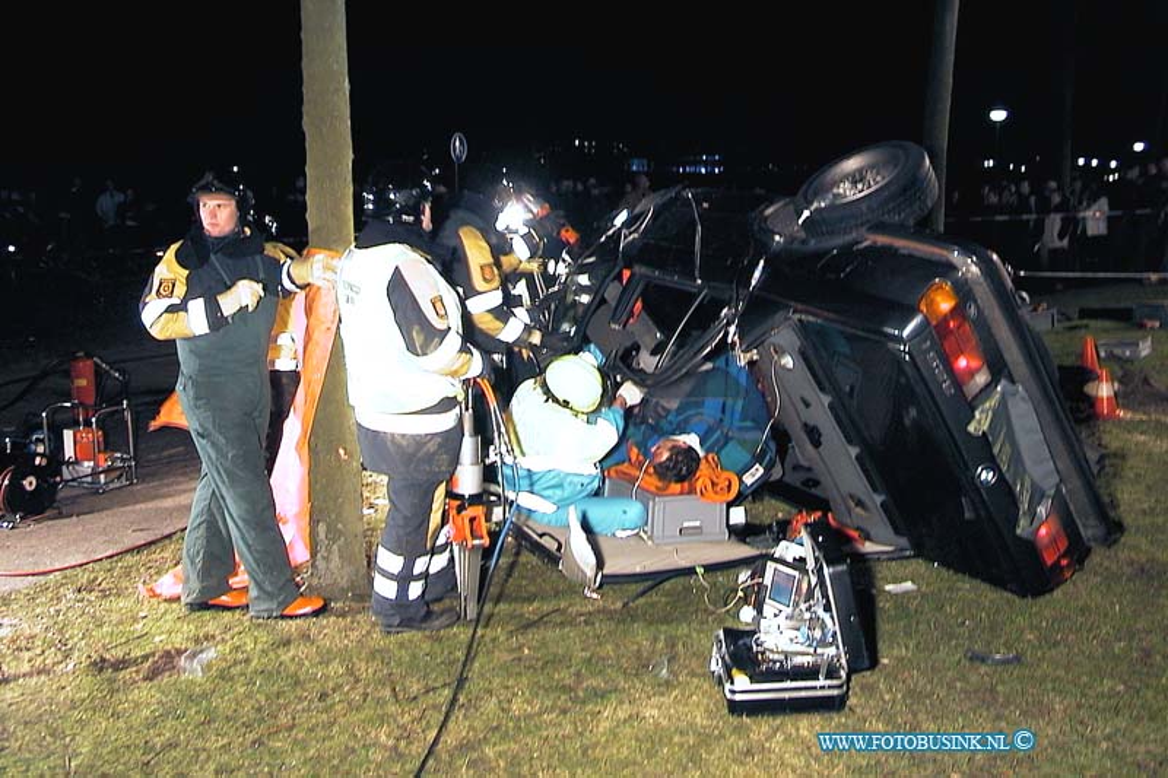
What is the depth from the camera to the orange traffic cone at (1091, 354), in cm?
897.7
